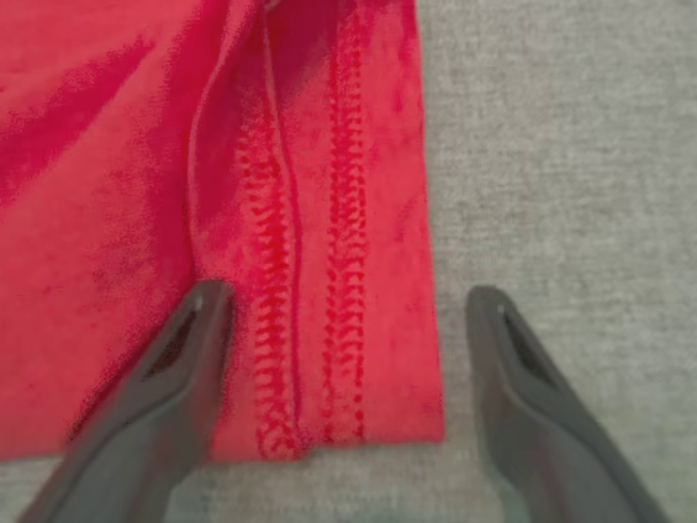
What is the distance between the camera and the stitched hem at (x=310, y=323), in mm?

approximately 100 mm

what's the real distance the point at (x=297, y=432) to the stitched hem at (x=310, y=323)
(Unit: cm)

approximately 1.7 cm

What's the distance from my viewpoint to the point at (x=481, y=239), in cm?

approximately 10.5 cm

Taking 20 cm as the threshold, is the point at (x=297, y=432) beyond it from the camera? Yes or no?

no

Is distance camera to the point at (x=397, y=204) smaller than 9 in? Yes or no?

yes

